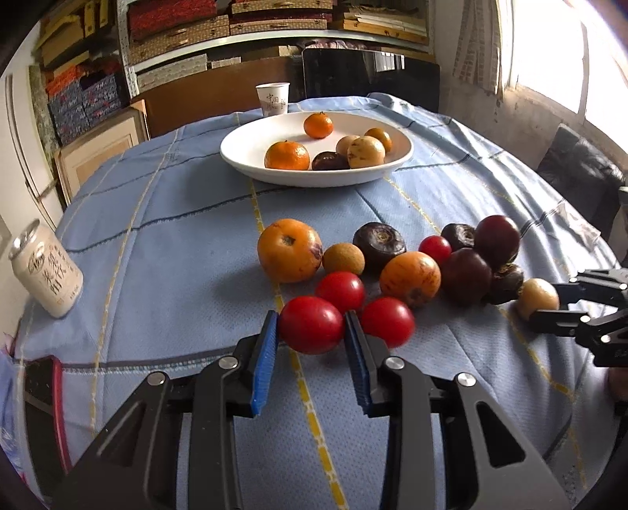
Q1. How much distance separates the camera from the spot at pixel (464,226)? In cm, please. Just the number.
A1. 18.2

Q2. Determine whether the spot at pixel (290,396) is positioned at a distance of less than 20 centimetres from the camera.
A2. Yes.

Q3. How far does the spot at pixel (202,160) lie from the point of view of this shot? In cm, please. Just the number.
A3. 33.2

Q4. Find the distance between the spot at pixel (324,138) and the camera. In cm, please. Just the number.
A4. 34.8

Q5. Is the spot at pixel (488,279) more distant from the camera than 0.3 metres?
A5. No.

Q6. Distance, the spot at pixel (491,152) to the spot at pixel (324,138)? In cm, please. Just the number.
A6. 34.1

